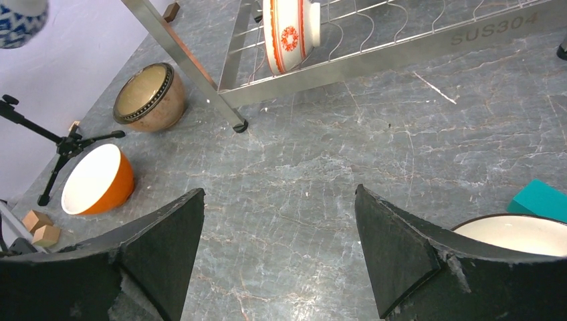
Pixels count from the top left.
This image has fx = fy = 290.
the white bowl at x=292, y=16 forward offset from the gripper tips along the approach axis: 24 cm
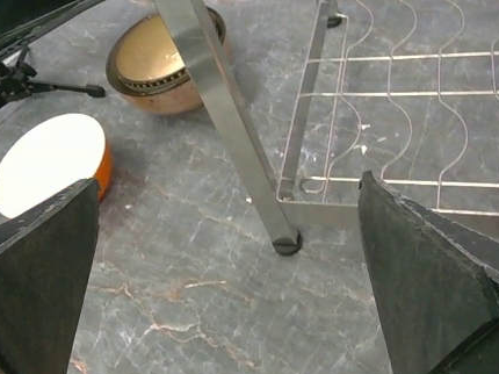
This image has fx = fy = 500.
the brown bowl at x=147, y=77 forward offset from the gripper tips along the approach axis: 26 cm
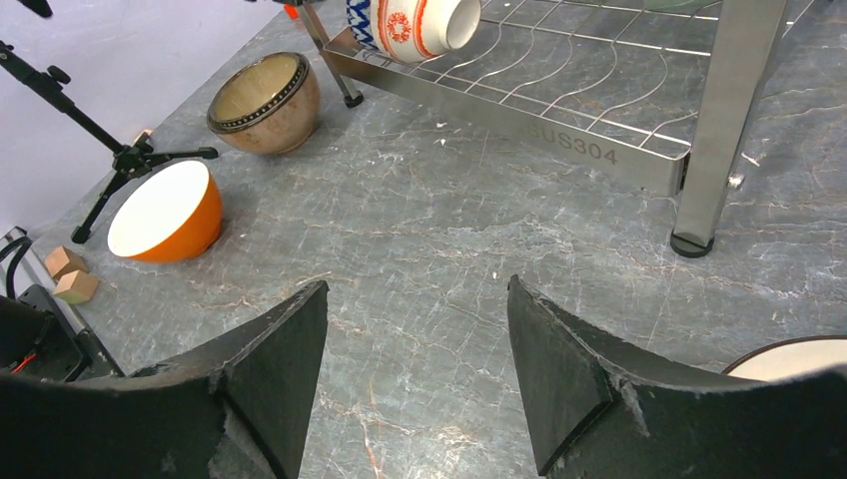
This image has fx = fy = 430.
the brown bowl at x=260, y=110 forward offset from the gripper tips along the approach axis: 29 cm
